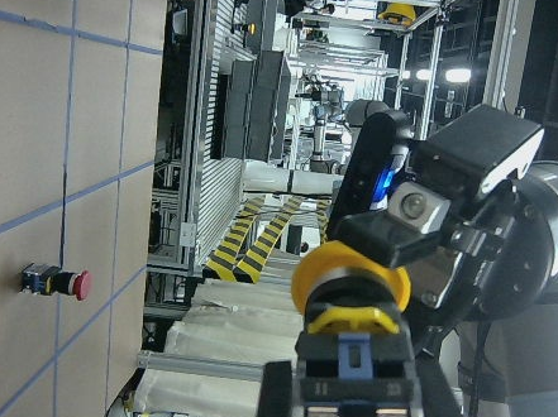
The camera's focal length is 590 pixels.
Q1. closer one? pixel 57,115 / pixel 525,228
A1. pixel 525,228

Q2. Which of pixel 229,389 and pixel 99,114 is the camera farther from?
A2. pixel 229,389

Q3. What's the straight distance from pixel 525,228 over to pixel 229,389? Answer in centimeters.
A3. about 174 centimetres

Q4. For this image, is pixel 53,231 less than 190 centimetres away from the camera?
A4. yes

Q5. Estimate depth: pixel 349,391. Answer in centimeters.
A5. about 12 centimetres

